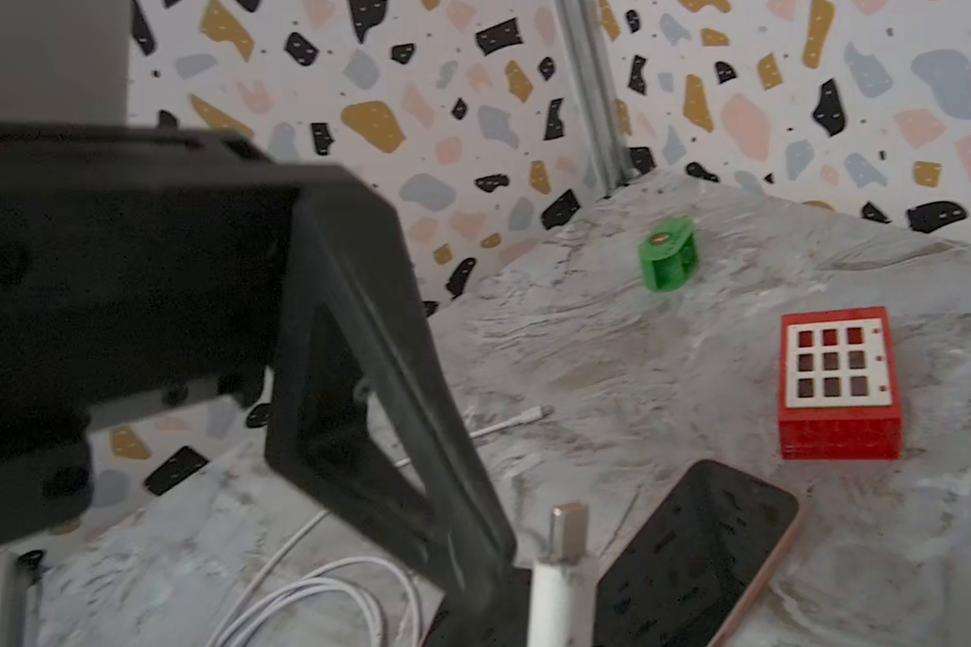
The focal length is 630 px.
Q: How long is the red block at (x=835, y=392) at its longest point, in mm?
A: Around 94 millimetres.
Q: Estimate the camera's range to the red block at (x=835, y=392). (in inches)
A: Around 14.4 inches.
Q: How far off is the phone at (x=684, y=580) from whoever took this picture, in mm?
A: Around 334 millimetres.
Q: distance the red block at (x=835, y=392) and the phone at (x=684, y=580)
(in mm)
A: Around 135 millimetres.
